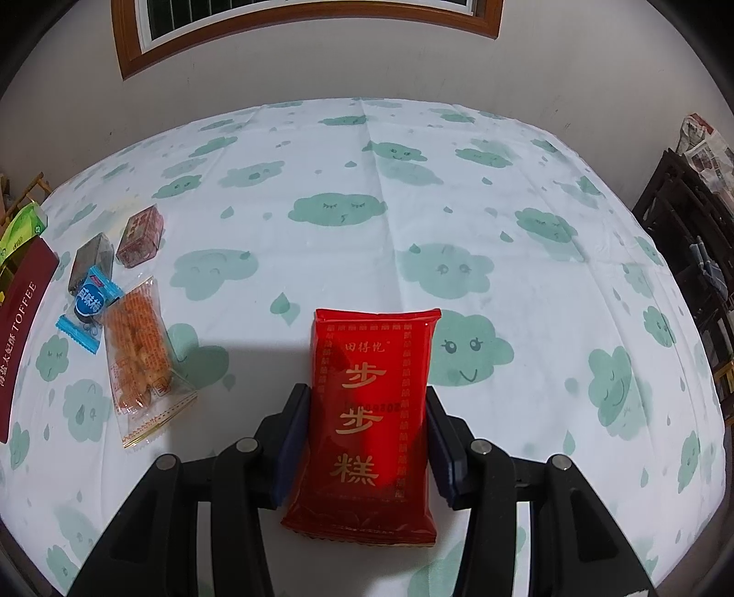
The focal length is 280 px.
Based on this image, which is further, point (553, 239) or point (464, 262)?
point (553, 239)

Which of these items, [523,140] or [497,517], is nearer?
[497,517]

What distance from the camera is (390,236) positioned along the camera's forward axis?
0.182m

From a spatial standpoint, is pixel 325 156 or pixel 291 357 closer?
pixel 291 357

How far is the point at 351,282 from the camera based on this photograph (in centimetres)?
16.1

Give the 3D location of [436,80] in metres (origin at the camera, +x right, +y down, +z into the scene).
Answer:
(0.290, -0.919, 0.774)

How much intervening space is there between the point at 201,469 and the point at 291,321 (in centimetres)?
9.2

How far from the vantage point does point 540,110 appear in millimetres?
813

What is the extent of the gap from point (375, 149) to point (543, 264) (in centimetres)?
19.6

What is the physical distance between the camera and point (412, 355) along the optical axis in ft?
0.377

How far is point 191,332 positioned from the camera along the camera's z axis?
0.465 ft

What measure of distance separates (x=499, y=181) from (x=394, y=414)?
25.4 cm

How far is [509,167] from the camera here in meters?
0.258

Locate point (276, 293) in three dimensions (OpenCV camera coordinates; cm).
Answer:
(-4.9, -1.4, 15.7)

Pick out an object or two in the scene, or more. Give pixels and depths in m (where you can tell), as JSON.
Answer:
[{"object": "cloud-print cloth", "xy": [413, 193], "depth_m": 0.212}, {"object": "table", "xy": [504, 206], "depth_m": 0.211}, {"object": "clear cracker wrapper", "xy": [136, 348]}, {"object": "red pouch", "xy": [371, 405], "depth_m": 0.105}]

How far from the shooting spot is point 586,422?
0.375 ft

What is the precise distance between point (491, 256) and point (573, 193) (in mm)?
213

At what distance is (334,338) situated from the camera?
126 mm
